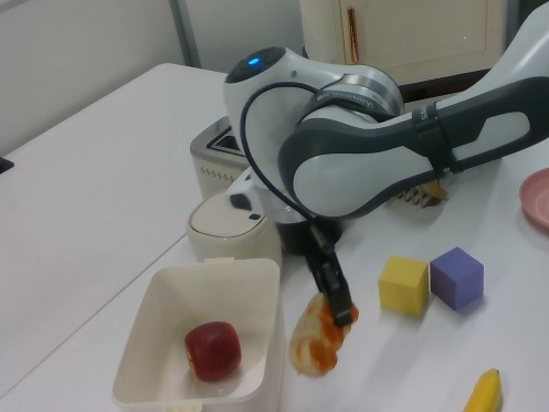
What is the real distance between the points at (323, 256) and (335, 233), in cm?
2.9
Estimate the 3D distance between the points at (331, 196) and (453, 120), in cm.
12.2
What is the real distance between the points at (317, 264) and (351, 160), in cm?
23.3
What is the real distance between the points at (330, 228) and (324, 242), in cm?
1.8
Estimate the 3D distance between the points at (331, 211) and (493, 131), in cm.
15.5
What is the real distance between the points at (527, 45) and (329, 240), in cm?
32.1
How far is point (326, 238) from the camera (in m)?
0.749
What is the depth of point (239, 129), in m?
0.673
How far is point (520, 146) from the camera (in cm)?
55.9
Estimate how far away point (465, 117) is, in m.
0.546
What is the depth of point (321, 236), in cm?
74.6
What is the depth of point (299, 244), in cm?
74.6
